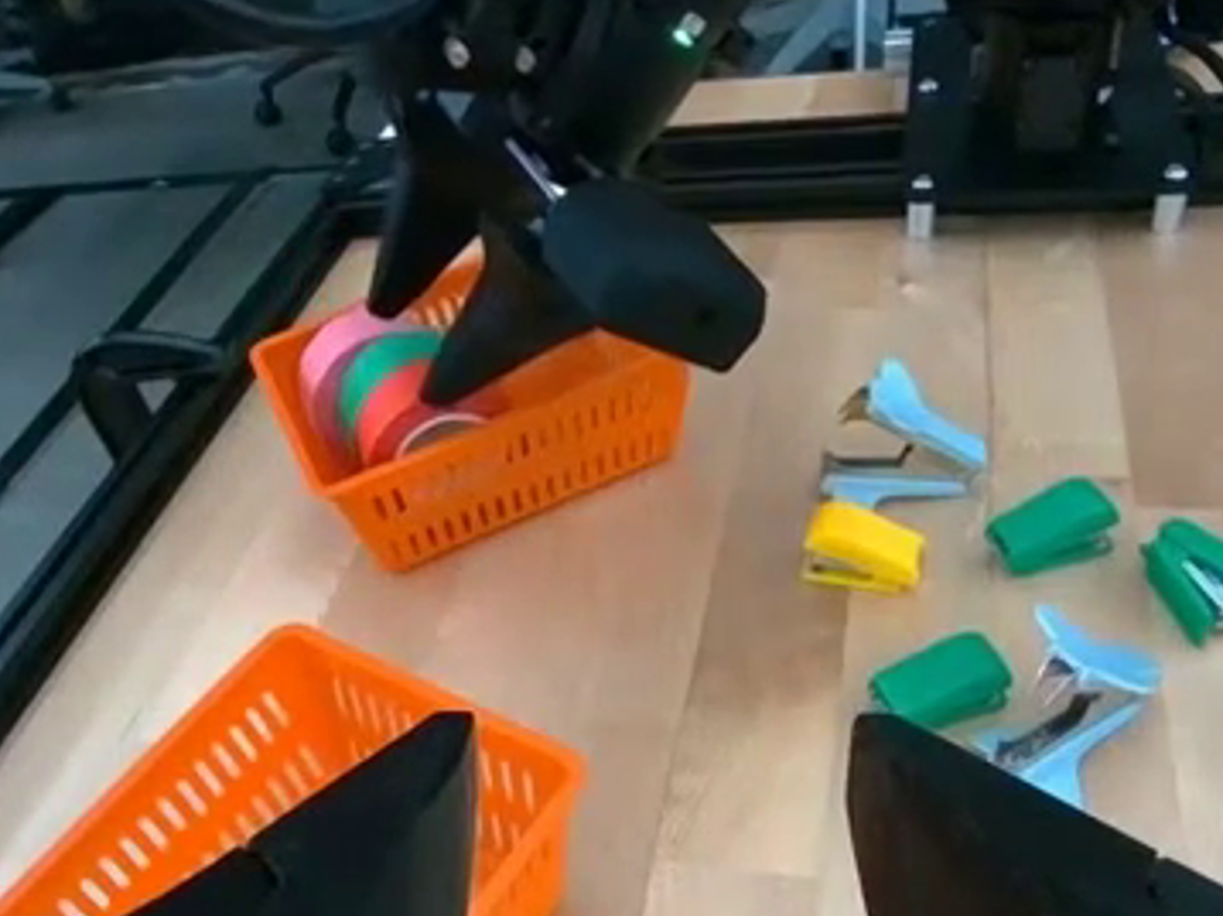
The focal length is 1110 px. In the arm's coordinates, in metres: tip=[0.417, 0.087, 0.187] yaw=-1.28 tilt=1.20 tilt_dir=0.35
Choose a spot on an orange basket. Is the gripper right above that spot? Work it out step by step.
Orange basket: pixel (309, 705)
Spot straight below the gripper: below the image
Error right in the image ≈ -0.112 m
Error up in the image ≈ 0.157 m
Image right, in the arm's axes = (cos(yaw), sin(yaw)) = (cos(-1.28), sin(-1.28)) = (0.287, -0.958)
Image up, in the arm's axes = (-sin(yaw), cos(yaw)) = (0.958, 0.287)
Move = error right × image right + error up × image up = -0.112 × (0.287, -0.958) + 0.157 × (0.958, 0.287) = (0.118, 0.152) m
Goal = tip + move = (0.417, 0.087) + (0.118, 0.152) = (0.535, 0.239) m
Distance to move = √(0.118² + 0.152²) = 0.192 m
Lined up (within 0.02 m)? 0.192 ≥ 0.02, so no
